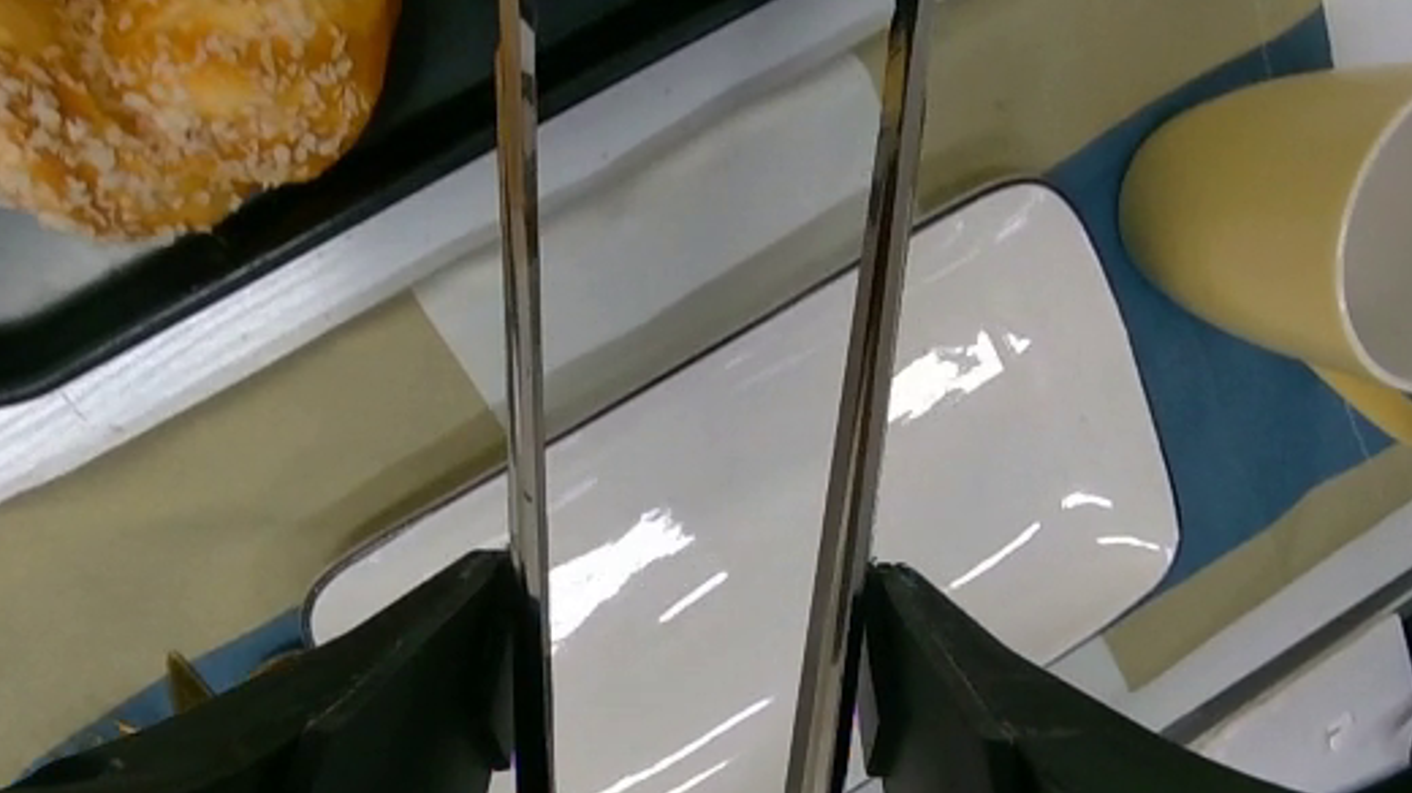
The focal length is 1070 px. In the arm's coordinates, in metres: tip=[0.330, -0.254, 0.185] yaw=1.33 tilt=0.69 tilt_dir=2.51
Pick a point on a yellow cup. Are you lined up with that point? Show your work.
Yellow cup: at (1383, 224)
Spot straight below the gripper: (538, 382)
Error right in the picture ≈ 0.245 m
Error up in the picture ≈ 0.044 m
Picture right, in the arm's axes = (cos(yaw), sin(yaw)) = (cos(1.33), sin(1.33)) = (0.238, 0.971)
Picture up, in the arm's axes = (-sin(yaw), cos(yaw)) = (-0.971, 0.238)
Move = error right · picture right + error up · picture up = 0.245 · (0.238, 0.971) + 0.044 · (-0.971, 0.238) = (0.016, 0.248) m
Target = tip + move = (0.330, -0.254) + (0.016, 0.248) = (0.346, -0.006) m
Length of the move = √(0.016² + 0.248²) = 0.249 m
Lined up (within 0.02 m)? 0.249 ≥ 0.02, so no
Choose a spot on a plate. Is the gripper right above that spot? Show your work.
Plate: at (1027, 495)
Spot straight below the gripper: (538, 382)
Error right in the picture ≈ 0.151 m
Error up in the picture ≈ -0.042 m
Picture right, in the arm's axes = (cos(yaw), sin(yaw)) = (cos(1.33), sin(1.33)) = (0.238, 0.971)
Picture up, in the arm's axes = (-sin(yaw), cos(yaw)) = (-0.971, 0.238)
Move = error right · picture right + error up · picture up = 0.151 · (0.238, 0.971) + (-0.042) · (-0.971, 0.238) = (0.077, 0.137) m
Target = tip + move = (0.330, -0.254) + (0.077, 0.137) = (0.407, -0.117) m
Length of the move = √(0.077² + 0.137²) = 0.157 m
Lined up (within 0.02 m)? 0.157 ≥ 0.02, so no
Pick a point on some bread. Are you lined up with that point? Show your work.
Bread: at (126, 4)
Spot straight below the gripper: (538, 382)
Error right in the picture ≈ -0.084 m
Error up in the picture ≈ 0.089 m
Picture right, in the arm's axes = (cos(yaw), sin(yaw)) = (cos(1.33), sin(1.33)) = (0.238, 0.971)
Picture up, in the arm's axes = (-sin(yaw), cos(yaw)) = (-0.971, 0.238)
Move = error right · picture right + error up · picture up = -0.084 · (0.238, 0.971) + 0.089 · (-0.971, 0.238) = (-0.106, -0.060) m
Target = tip + move = (0.330, -0.254) + (-0.106, -0.060) = (0.224, -0.314) m
Length of the move = √((-0.106)² + (-0.060)²) = 0.122 m
Lined up (within 0.02 m)? 0.122 ≥ 0.02, so no
